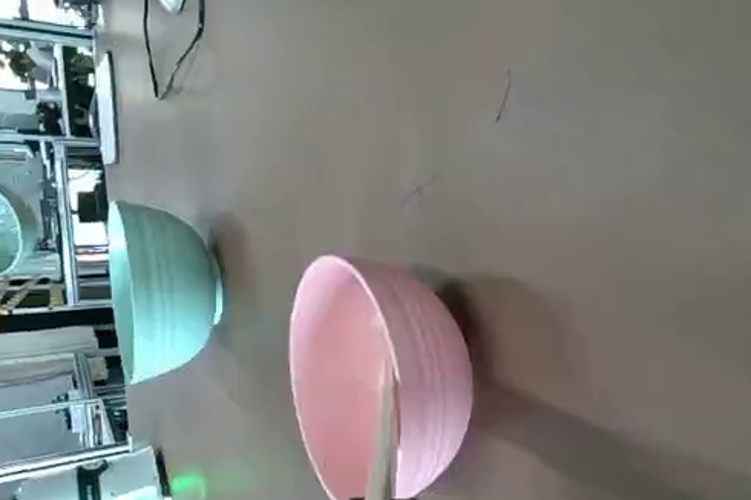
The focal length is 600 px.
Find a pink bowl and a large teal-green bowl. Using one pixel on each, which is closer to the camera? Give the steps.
Pink bowl: pixel (411, 328), depth ≈ 23.3 cm
Large teal-green bowl: pixel (166, 281), depth ≈ 57.7 cm
Compare the depths: 23.3 < 57.7
Closer: pink bowl
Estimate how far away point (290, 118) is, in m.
0.442
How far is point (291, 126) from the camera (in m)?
0.440
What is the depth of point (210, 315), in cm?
63.6
